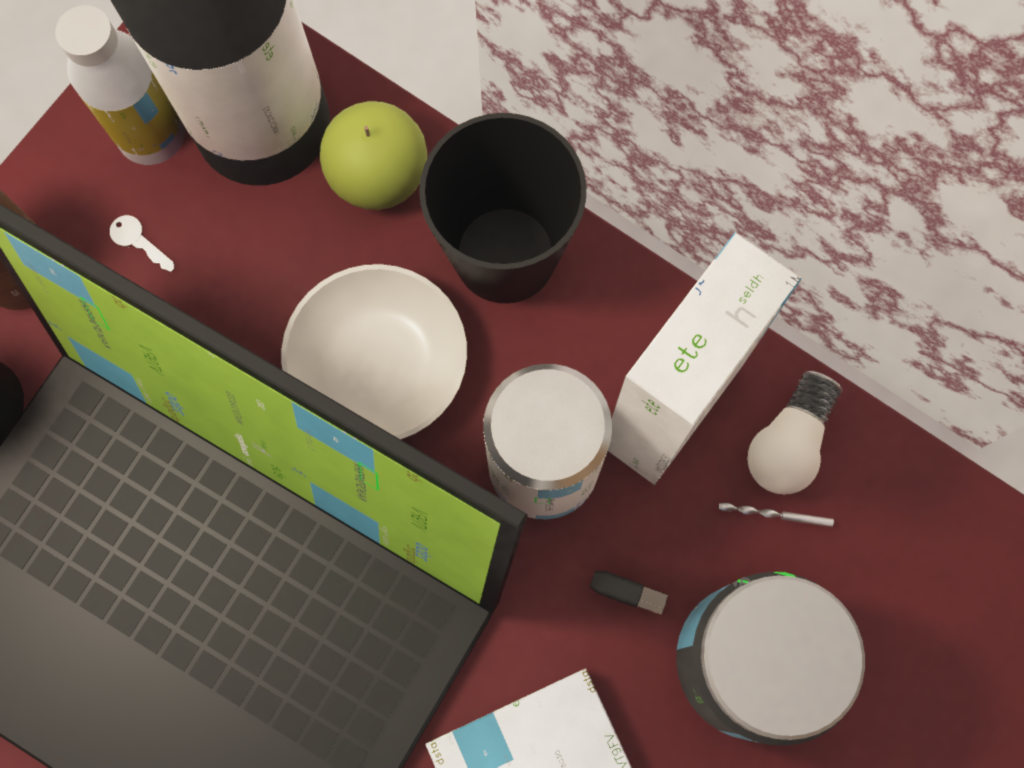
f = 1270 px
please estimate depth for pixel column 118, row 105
It's about 73.1 cm away.
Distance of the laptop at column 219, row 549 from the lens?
About 74.1 cm from the camera.
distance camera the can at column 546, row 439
About 64.4 cm.
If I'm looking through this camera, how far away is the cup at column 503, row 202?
Depth: 79.1 cm.
